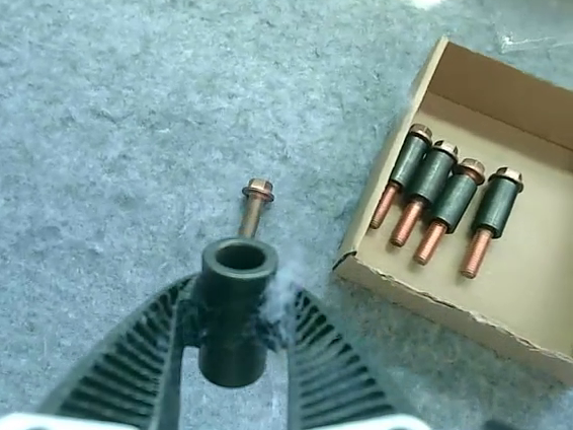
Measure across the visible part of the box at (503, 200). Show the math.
Real size ≈ 15.9 cm
Endpoints: (450, 328), (552, 85)
Size in pixels = sqrt((552 - 450)^2 + (328 - 85)^2) = 264 px
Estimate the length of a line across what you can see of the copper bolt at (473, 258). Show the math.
Real size ≈ 3.3 cm
Endpoints: (466, 277), (486, 228)
Size in pixels = sqrt((486 - 466)^2 + (277 - 228)^2) = 53 px
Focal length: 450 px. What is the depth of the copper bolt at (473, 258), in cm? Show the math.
Distance from the camera = focal length * real size / size in pixels = 450 * 3.3 / 53 = 28.0 cm
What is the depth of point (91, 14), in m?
0.332
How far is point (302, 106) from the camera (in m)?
0.315
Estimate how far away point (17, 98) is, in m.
0.305
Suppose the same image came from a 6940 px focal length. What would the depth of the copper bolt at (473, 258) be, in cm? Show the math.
Distance from the camera = focal length * real size / size in pixels = 6940 * 3.3 / 53 = 432.1 cm
